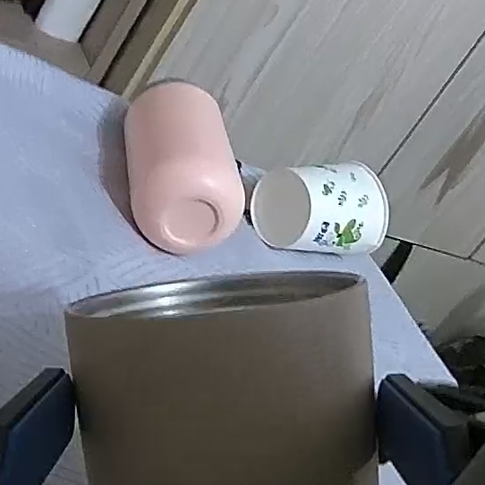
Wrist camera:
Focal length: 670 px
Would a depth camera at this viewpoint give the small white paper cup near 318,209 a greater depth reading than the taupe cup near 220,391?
Yes
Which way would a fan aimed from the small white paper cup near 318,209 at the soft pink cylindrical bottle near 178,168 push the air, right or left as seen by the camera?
Left
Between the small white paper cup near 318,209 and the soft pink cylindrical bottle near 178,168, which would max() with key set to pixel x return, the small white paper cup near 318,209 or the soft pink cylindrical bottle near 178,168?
The small white paper cup
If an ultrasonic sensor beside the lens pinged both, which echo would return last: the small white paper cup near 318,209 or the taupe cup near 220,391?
The small white paper cup
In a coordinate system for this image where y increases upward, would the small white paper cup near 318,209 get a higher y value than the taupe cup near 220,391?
Yes
